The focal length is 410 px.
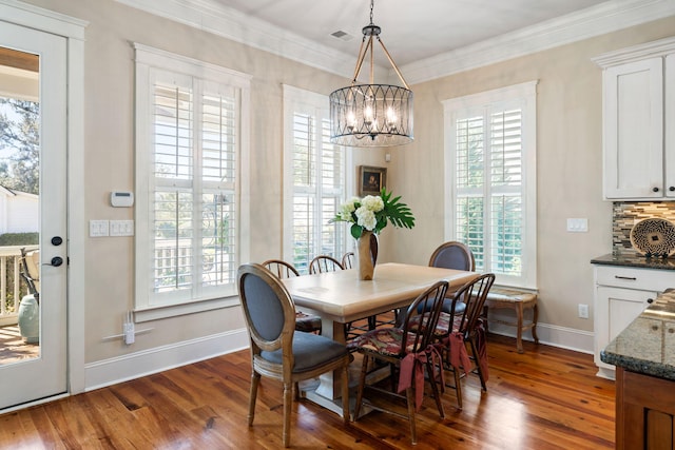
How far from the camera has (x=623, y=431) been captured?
109cm

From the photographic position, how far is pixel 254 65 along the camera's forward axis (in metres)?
3.97

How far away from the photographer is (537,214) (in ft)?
13.4

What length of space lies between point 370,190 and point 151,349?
9.98 feet

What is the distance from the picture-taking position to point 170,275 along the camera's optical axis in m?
3.39

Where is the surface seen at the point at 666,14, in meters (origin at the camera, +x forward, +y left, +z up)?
(3.34, -2.67, 1.72)

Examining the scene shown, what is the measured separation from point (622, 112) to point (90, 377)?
452 centimetres

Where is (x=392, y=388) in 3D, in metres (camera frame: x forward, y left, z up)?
(2.95, -0.40, -1.17)

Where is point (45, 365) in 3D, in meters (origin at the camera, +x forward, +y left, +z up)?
(2.79, 1.98, -0.95)

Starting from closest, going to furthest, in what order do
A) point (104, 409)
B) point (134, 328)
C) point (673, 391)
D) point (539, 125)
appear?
point (673, 391) < point (104, 409) < point (134, 328) < point (539, 125)

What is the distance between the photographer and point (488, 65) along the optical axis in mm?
4398

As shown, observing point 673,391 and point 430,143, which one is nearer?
point 673,391

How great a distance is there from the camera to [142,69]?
3.20m

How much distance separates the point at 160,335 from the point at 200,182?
131 centimetres

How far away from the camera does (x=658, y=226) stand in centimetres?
333

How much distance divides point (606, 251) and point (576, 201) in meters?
0.51

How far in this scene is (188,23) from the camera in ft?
11.4

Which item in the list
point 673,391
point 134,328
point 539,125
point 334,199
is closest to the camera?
point 673,391

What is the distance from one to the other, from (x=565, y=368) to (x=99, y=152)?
403 cm

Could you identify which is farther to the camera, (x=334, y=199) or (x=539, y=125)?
(x=334, y=199)

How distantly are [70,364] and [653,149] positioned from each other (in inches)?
180

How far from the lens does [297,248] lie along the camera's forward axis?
14.3 feet

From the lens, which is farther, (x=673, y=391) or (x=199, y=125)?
(x=199, y=125)
